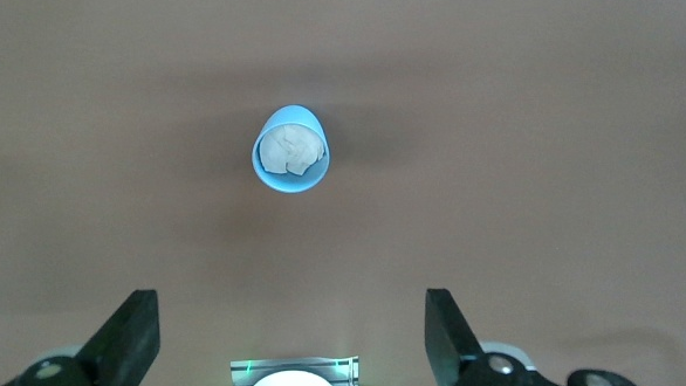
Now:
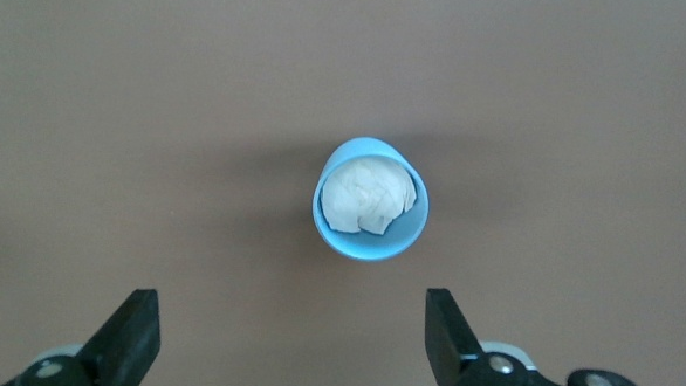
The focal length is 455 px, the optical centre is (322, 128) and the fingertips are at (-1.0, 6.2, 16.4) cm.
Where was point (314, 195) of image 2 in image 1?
[254, 147]
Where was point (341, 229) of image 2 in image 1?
[273, 171]
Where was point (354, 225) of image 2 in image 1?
[282, 168]
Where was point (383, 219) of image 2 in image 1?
[303, 164]
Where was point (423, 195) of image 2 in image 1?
[327, 151]
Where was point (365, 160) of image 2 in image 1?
[291, 125]
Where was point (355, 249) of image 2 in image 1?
[282, 185]
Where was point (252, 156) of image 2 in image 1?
[210, 115]
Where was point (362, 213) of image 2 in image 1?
[289, 160]
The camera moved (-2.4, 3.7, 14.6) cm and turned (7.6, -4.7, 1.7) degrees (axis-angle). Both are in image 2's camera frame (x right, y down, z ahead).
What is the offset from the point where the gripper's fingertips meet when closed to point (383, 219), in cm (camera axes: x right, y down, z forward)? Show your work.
Same point in image 1: (303, 164)
Lens distortion: small
Without the rotation = (303, 164) rotated by (-7.6, 4.7, -1.7) degrees = (342, 226)
Disparity in x = 342 - 383 = -41 px
Pixels from centre = 342 - 322 = 20 px
Depth = (focal length * move right - pixels from centre * move ahead) / disparity = (455 * (-2.4) - 20 * 14.6) / (-41) = (-1092 - 292) / (-41) = -1384 / (-41) = 33.8 cm
Right of the camera = (x - centre x) * depth / focal length = (383 - 322) * 33.8 / 455 = 4.5 cm
Down from the camera = (y - centre y) * depth / focal length = (219 - 128) * 33.8 / 455 = 6.8 cm
From the fingertips = (right, down, depth) - fingertips = (4.5, 6.8, 33.8) - (-1.0, 6.2, 16.4) = (5.5, 0.6, 17.4) cm
If I closed now, would that point be between the fingertips? no
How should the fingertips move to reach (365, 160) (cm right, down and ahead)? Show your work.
Same point in image 1: (291, 125)
Lens distortion: small
Without the rotation = (291, 125) rotated by (-7.6, 4.7, -1.7) degrees = (329, 186)
Disparity in x = 329 - 365 = -36 px
Pixels from centre = 329 - 322 = 7 px
Depth = (focal length * move right - pixels from centre * move ahead) / disparity = (455 * (-2.4) - 7 * 14.6) / (-36) = (-1092 - 102.2) / (-36) = -1194.2 / (-36) = 33.2 cm
Right of the camera = (x - centre x) * depth / focal length = (365 - 322) * 33.2 / 455 = 3.1 cm
Down from the camera = (y - centre y) * depth / focal length = (160 - 128) * 33.2 / 455 = 2.3 cm
From the fingertips = (right, down, depth) - fingertips = (3.1, 2.3, 33.2) - (-1.0, 6.2, 16.4) = (4.1, -3.9, 16.8) cm
If I closed now, would that point be between the fingertips? no
